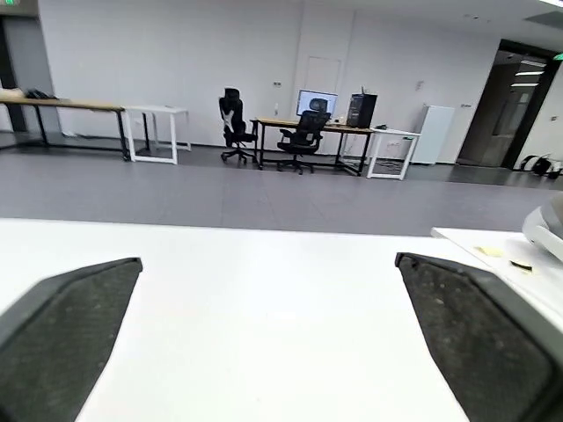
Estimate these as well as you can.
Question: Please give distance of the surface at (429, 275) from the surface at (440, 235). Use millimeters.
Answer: 566 mm

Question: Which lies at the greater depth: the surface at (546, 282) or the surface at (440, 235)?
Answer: The surface at (440, 235)

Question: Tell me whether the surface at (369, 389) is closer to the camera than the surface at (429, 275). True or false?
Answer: False

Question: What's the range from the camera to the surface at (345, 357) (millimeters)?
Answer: 268 mm

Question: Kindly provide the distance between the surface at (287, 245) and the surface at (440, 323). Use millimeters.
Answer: 376 mm

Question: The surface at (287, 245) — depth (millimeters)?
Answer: 449 mm

